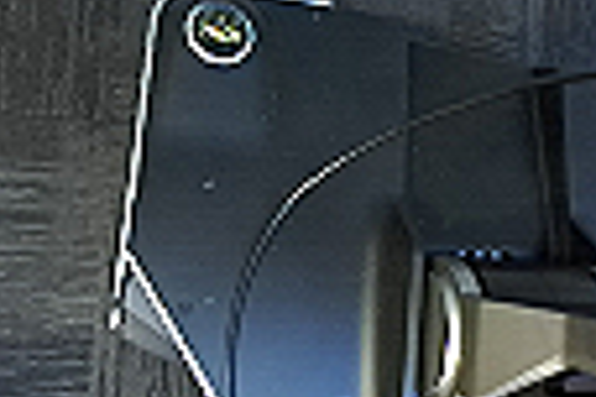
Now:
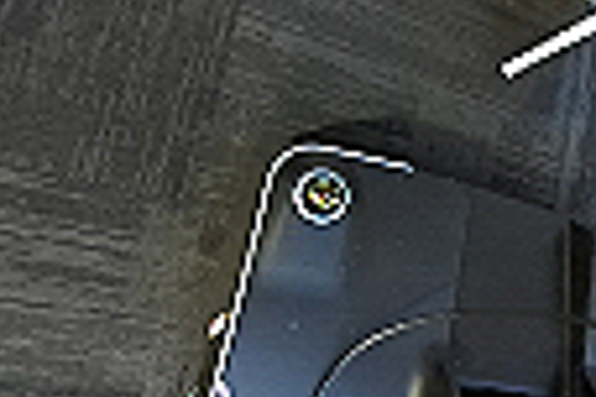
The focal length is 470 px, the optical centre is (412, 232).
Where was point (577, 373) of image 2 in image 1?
[563, 224]
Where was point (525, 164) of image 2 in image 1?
[483, 48]
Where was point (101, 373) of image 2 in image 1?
[41, 321]
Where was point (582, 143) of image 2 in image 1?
[544, 18]
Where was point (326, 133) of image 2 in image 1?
hidden
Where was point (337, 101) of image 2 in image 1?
out of view
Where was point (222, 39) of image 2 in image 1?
out of view
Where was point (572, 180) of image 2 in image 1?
[538, 60]
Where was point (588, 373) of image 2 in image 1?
[575, 221]
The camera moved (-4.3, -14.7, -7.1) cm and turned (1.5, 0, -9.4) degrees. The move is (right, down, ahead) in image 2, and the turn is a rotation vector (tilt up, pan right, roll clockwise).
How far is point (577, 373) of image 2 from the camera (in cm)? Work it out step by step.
Match in image 1: (563, 224)
Lens distortion: small
Corrected for the turn = (563, 224) rotated by (-1.5, 0, 9.4) degrees = (561, 261)
Shift in y = 261 - 373 = -112 px
Pixels from centre = 261 - 232 = 29 px
Depth = (focal length · move down - pixels from centre · move ahead) / shift = (470 · (-14.7) - 29 · (-7.1)) / (-112) = (-6909 - (-205.9)) / (-112) = -6703.1 / (-112) = 59.8 cm
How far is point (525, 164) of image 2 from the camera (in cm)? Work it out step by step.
Match in image 1: (483, 48)
Lens distortion: small
Corrected for the turn = (483, 48) rotated by (-1.5, 0, 9.4) degrees = (510, 76)
Shift in y = 76 - 164 = -88 px
Pixels from centre = 76 - 232 = -156 px
Depth = (focal length · move down - pixels from centre · move ahead) / shift = (470 · (-14.7) - (-156) · (-7.1)) / (-88) = (-6909 - 1107.6) / (-88) = -8016.6 / (-88) = 91.1 cm
